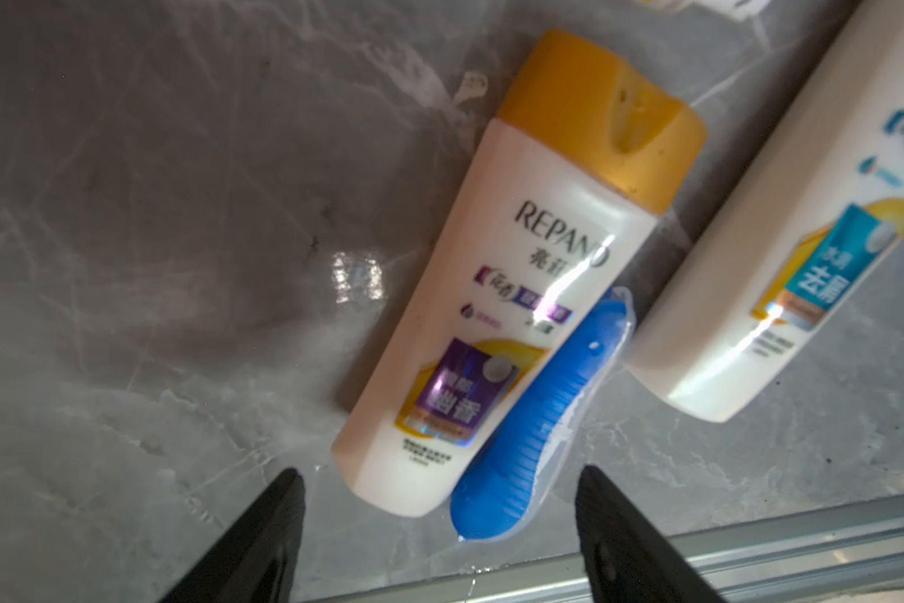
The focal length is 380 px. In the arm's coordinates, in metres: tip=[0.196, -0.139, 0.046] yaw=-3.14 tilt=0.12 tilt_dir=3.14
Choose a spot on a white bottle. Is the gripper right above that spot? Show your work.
White bottle: pixel (500, 291)
Going straight down, the gripper lands at: (439, 462)
Offset right in the image ≈ 0.014 m
Offset up in the image ≈ 0.047 m
Image right, in the arm's axes = (cos(yaw), sin(yaw)) = (cos(-3.14), sin(-3.14)) = (-1.000, -0.002)
Image up, in the arm's axes = (-sin(yaw), cos(yaw)) = (0.002, -1.000)
Move = offset right × image right + offset up × image up = 0.014 × (-1.000, -0.002) + 0.047 × (0.002, -1.000) = (-0.014, -0.047) m
New position = tip + move = (0.196, -0.139) + (-0.014, -0.047) = (0.182, -0.186) m
Distance to move = √((-0.014)² + (-0.047)²) = 0.049 m
Lined up (within 0.02 m)? 0.049 ≥ 0.02, so no
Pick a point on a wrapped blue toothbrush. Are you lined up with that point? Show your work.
Wrapped blue toothbrush: pixel (529, 427)
Going straight down, the gripper lands at: (439, 462)
Offset right in the image ≈ 0.031 m
Offset up in the image ≈ -0.009 m (measured parallel to the ground, though from here the point appears above the landing spot)
Image right, in the arm's axes = (cos(yaw), sin(yaw)) = (cos(-3.14), sin(-3.14)) = (-1.000, -0.002)
Image up, in the arm's axes = (-sin(yaw), cos(yaw)) = (0.002, -1.000)
Move = offset right × image right + offset up × image up = 0.031 × (-1.000, -0.002) + (-0.009) × (0.002, -1.000) = (-0.031, 0.009) m
New position = tip + move = (0.196, -0.139) + (-0.031, 0.009) = (0.165, -0.130) m
Distance to move = √((-0.031)² + 0.009²) = 0.032 m
Lined up (within 0.02 m)? 0.032 ≥ 0.02, so no
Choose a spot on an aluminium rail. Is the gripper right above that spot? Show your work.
Aluminium rail: pixel (737, 558)
Going straight down, the gripper lands at: (439, 462)
Offset right in the image ≈ 0.167 m
Offset up in the image ≈ -0.139 m
Image right, in the arm's axes = (cos(yaw), sin(yaw)) = (cos(-3.14), sin(-3.14)) = (-1.000, -0.002)
Image up, in the arm's axes = (-sin(yaw), cos(yaw)) = (0.002, -1.000)
Move = offset right × image right + offset up × image up = 0.167 × (-1.000, -0.002) + (-0.139) × (0.002, -1.000) = (-0.167, 0.139) m
New position = tip + move = (0.196, -0.139) + (-0.167, 0.139) = (0.029, 0.000) m
Distance to move = √((-0.167)² + 0.139²) = 0.217 m
Lined up (within 0.02 m)? 0.217 ≥ 0.02, so no
